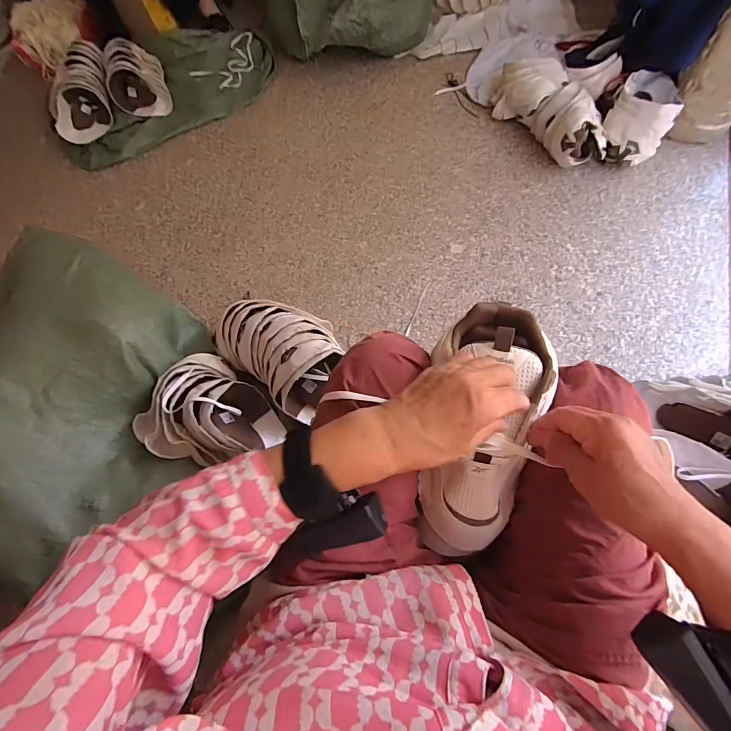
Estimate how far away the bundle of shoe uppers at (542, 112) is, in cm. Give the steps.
Edge pixels: (501, 73), (606, 147)
Physical size ~ 35.6 cm
Apparent size = sqrt((606 - 501)**2 + (147 - 73)**2) = 128 px
Focal length ~ 370 px
Distance from the camera = focal length * physical size / apparent size = 370 * 35.6 / 128 = 102.9 cm
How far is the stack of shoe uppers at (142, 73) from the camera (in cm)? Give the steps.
Edge pixels: (133, 42), (133, 116)
Physical size ~ 25.5 cm
Apparent size = 116 - 42 = 74 px
Distance from the camera = focal length * physical size / apparent size = 370 * 25.5 / 74 = 127.5 cm
